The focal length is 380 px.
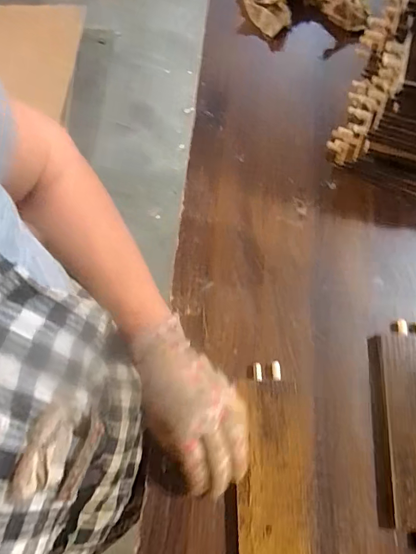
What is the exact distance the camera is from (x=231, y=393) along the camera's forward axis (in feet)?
1.287

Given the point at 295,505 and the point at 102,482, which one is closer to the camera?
the point at 102,482

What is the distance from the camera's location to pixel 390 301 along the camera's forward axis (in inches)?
16.80

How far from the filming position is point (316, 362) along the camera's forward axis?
1.359 feet

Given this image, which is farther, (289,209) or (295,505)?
(289,209)

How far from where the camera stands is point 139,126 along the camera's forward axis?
147.3cm

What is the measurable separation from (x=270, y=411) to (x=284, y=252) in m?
0.176

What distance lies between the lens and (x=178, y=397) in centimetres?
36.6

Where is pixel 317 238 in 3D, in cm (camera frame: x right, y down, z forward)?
(14.0, -5.3, 45.5)

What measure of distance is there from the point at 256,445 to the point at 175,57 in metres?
1.597

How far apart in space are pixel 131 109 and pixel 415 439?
151.3 centimetres

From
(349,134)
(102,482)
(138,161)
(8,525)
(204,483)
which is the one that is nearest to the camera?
(8,525)

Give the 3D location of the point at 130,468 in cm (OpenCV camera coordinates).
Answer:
(-6.4, 16.7, 38.1)

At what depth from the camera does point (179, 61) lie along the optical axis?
59.61 inches

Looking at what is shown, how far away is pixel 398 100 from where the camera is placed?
0.329m

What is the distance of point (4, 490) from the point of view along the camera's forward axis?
0.209 m

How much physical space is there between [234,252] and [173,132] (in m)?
1.133

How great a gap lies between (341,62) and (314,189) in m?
0.213

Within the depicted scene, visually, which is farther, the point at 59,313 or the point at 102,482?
the point at 102,482

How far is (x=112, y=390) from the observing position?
354 mm

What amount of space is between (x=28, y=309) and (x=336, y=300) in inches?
12.98

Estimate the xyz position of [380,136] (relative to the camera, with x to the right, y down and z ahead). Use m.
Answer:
(0.193, -0.157, 0.382)

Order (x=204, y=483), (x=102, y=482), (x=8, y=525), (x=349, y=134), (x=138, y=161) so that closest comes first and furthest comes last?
(x=8, y=525) → (x=102, y=482) → (x=204, y=483) → (x=349, y=134) → (x=138, y=161)
